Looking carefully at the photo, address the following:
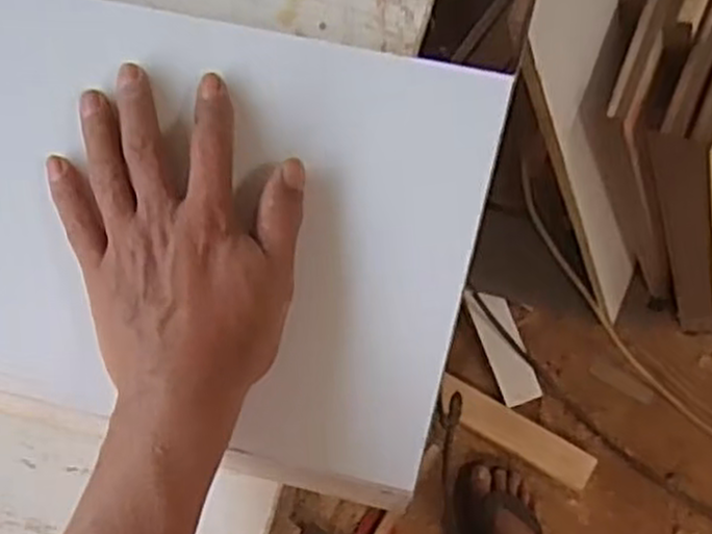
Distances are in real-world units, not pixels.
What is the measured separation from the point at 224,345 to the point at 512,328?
88.1 cm

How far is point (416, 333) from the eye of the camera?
1.228ft

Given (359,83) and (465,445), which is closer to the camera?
(359,83)

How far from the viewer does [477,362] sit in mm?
1150

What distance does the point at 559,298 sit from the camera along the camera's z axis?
119.1 cm

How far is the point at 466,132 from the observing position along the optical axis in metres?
0.389

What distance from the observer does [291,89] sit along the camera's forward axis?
1.281 feet

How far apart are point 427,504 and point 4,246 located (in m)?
0.854

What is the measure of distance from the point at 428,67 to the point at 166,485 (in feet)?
0.761

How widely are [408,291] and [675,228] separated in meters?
0.514

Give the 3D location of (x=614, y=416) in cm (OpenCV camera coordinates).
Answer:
(36.0, 22.0, 117.3)

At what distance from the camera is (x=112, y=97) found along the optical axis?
1.237 feet

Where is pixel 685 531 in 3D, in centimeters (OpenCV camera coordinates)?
(45.4, 37.6, 114.8)

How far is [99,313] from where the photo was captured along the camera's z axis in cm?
35.0

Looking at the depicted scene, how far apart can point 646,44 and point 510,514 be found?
2.139 feet

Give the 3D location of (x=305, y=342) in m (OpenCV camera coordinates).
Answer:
(-0.024, 0.036, 0.367)

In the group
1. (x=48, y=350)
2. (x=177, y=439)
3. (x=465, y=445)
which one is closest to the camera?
(x=177, y=439)

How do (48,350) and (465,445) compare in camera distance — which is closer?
(48,350)

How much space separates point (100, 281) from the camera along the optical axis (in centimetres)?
35.0

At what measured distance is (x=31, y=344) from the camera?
14.85 inches

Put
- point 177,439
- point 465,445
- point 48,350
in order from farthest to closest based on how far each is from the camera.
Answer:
point 465,445, point 48,350, point 177,439

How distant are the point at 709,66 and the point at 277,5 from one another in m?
0.421
